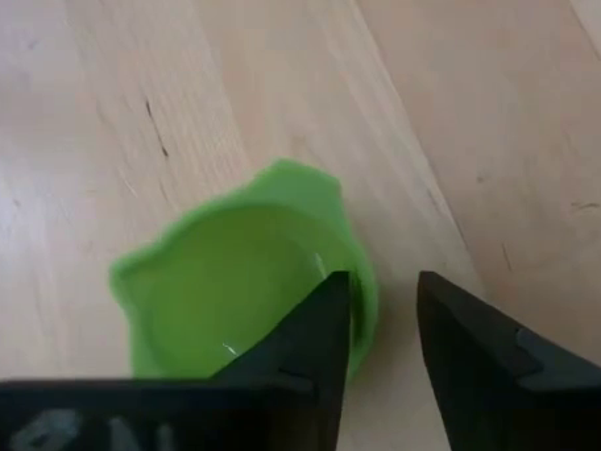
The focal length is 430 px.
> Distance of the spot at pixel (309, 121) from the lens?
12.3 centimeters
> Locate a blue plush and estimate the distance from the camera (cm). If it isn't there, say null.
null
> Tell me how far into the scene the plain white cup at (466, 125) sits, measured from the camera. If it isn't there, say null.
null
